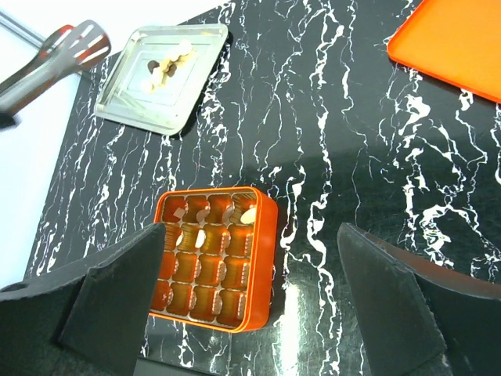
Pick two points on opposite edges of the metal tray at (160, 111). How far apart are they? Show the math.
Physical size ≈ 25.5 cm
Edges: (134, 125), (184, 25)
Size in pixels = √((184 - 134)² + (125 - 25)²) = 112 px
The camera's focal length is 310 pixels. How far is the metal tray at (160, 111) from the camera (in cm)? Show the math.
Distance from the camera = focal length × physical size / size in pixels = 310 × 25.5 / 112 = 70.6 cm
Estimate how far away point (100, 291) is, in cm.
8.9
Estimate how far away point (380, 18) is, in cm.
46.2
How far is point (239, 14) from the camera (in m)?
0.625
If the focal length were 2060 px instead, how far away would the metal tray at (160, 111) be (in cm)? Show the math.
Distance from the camera = focal length × physical size / size in pixels = 2060 × 25.5 / 112 = 469.0 cm
